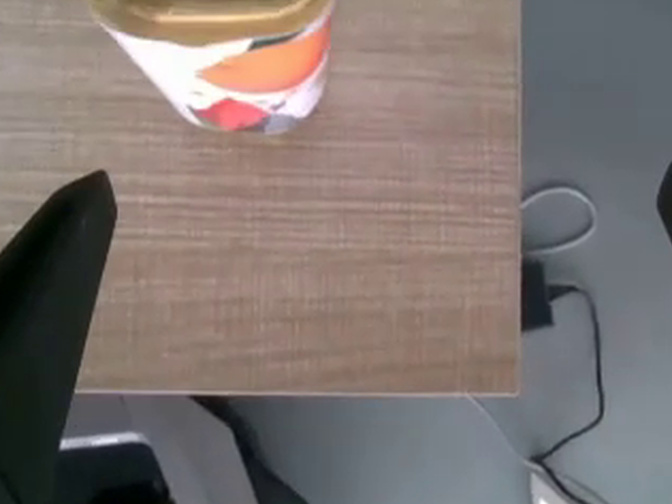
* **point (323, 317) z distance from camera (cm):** 28.7
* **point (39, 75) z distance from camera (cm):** 28.5
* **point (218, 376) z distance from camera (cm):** 28.3
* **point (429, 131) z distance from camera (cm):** 29.3
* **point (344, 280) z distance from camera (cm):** 28.8
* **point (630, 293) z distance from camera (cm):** 105.6
